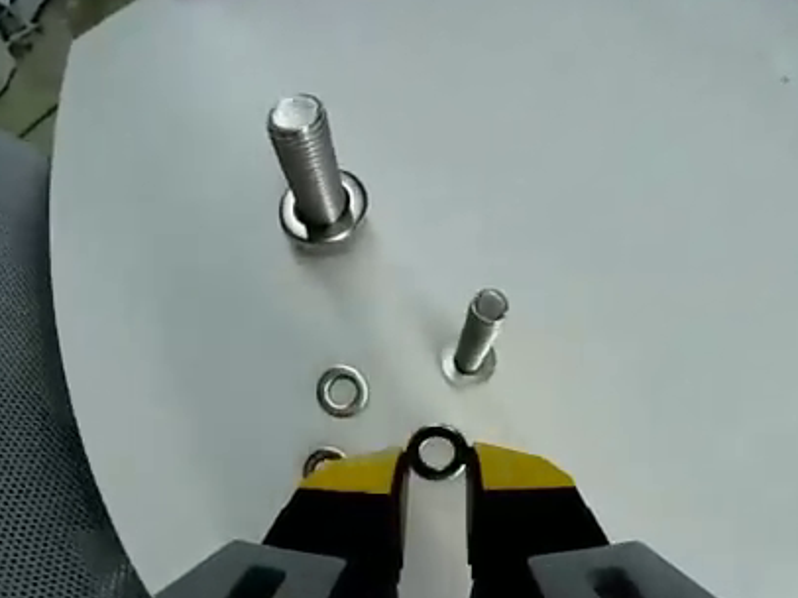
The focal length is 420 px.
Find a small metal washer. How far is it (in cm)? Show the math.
Pixel: (341, 374)
Edge pixels: (342, 364), (342, 418)
Size in pixels = 418 - 364 = 54 px
Actual size ~ 2.1 cm
Depth = focal length * actual size / size in pixels = 420 * 2.1 / 54 = 16.3 cm
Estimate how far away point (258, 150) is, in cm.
20.7
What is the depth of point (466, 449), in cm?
12.0
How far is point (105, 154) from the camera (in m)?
0.213
